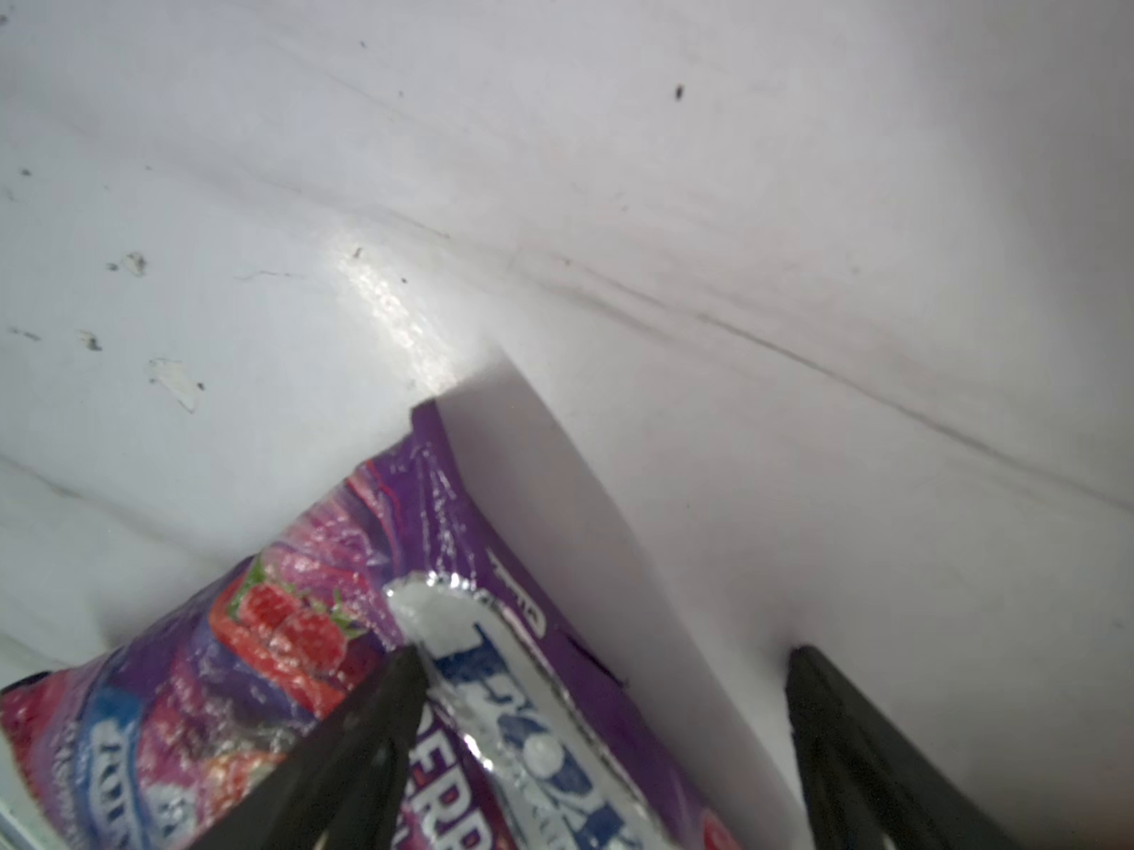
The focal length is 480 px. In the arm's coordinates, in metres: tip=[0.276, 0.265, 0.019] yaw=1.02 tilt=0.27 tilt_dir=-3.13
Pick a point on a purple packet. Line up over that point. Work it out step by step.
Purple packet: at (144, 736)
Going straight down, the gripper lands at: (606, 678)
Gap right in the picture ≈ -0.091 m
Gap up in the picture ≈ -0.010 m
Picture right, in the arm's axes = (cos(yaw), sin(yaw)) = (cos(1.02), sin(1.02)) = (0.523, 0.852)
Picture up, in the arm's axes = (-sin(yaw), cos(yaw)) = (-0.852, 0.523)
Move = gap right × picture right + gap up × picture up = -0.091 × (0.523, 0.852) + (-0.010) × (-0.852, 0.523) = (-0.039, -0.083) m
Goal = tip + move = (0.276, 0.265) + (-0.039, -0.083) = (0.237, 0.182) m
Distance to move = √((-0.039)² + (-0.083)²) = 0.092 m
Already lined up (within 0.02 m)? 0.092 ≥ 0.02, so no
